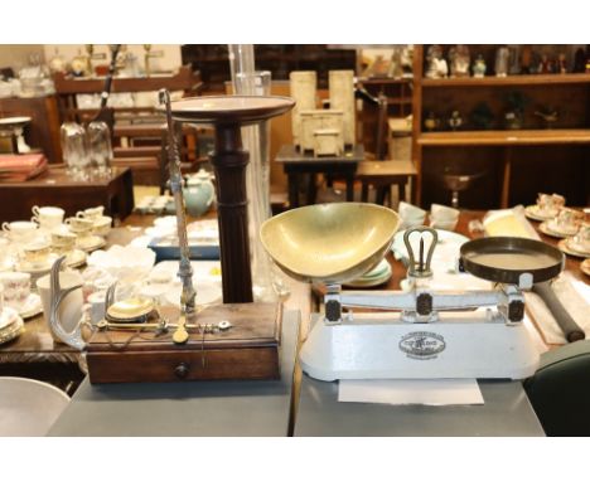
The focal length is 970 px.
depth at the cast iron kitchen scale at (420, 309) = 1.8 metres.
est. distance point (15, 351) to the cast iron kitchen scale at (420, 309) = 1.0 metres.
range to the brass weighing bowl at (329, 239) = 2.0 metres.
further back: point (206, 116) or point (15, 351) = Point (15, 351).
